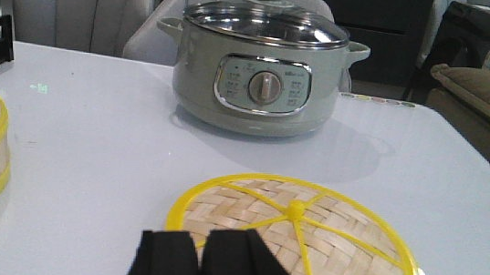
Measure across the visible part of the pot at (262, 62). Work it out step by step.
Real size ≈ 25.3 cm
Edge pixels: (186, 8), (327, 117)
Size in pixels = √((327 − 186)² + (117 − 8)²) = 178 px
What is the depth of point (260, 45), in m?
0.545
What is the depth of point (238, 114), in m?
0.578
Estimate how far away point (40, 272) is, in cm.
34.9
